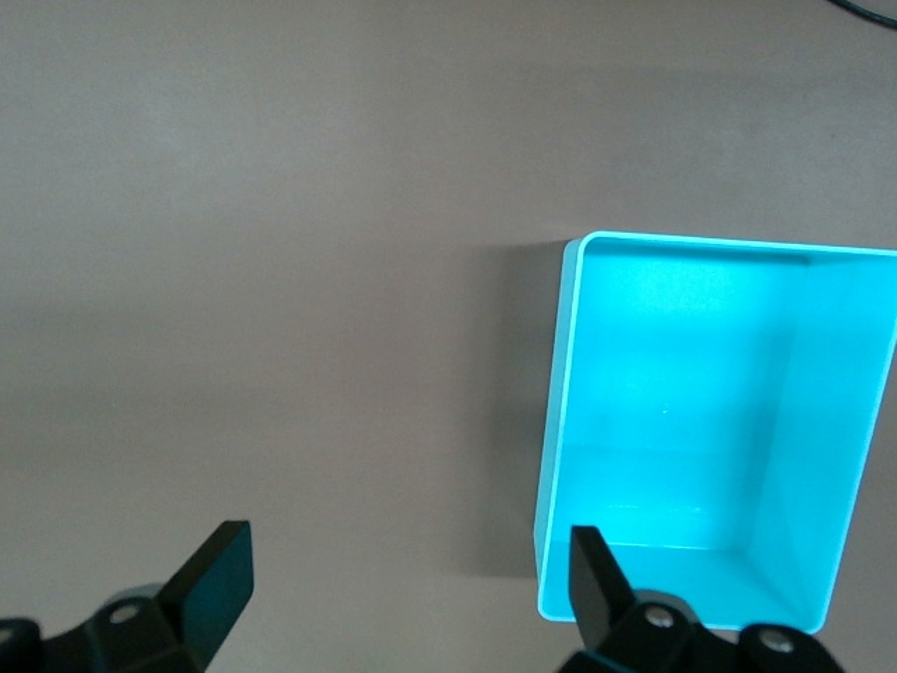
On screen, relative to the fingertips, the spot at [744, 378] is higher.
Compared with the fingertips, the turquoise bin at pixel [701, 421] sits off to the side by 25.3 centimetres to the right.
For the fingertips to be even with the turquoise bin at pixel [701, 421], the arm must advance 34.7 centimetres.
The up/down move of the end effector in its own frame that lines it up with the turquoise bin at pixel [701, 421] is 6.0 centimetres down.
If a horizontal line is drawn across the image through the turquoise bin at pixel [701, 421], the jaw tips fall below it.
